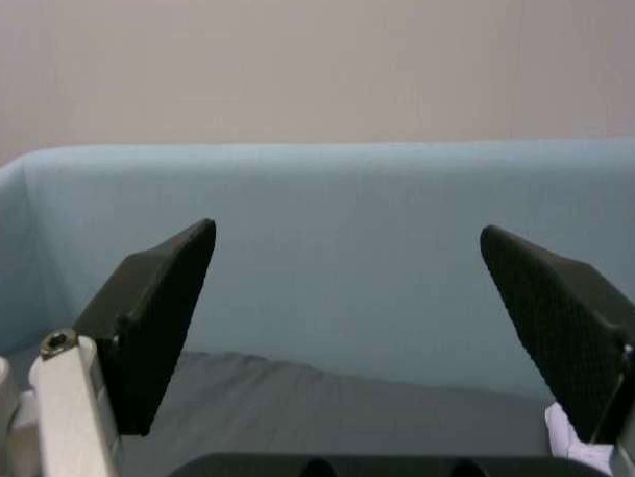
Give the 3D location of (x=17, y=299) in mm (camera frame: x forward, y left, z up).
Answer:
(865, 765, -115)

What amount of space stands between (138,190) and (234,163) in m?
0.262

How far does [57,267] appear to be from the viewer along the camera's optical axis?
0.916m

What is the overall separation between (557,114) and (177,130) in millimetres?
829

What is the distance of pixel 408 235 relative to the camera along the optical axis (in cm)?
67.8

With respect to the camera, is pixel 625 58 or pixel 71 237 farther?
pixel 71 237

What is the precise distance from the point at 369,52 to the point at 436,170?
23.2cm

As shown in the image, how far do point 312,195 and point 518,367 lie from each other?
49.5 centimetres

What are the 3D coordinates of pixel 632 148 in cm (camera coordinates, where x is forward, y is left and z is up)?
(58.6, -55.0, 11.7)

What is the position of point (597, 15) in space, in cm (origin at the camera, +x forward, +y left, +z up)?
(59.6, -49.9, 29.8)

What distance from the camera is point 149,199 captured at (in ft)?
2.671

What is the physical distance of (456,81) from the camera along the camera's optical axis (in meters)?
0.670

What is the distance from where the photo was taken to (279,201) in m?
0.732

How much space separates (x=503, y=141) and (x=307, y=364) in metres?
0.556

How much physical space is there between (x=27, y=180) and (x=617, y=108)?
1306 millimetres

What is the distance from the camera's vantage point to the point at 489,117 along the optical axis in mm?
666

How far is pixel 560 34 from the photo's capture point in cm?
61.5

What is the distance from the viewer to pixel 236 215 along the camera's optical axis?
2.516 feet

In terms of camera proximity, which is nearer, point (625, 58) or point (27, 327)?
point (625, 58)

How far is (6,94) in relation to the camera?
3.096 feet
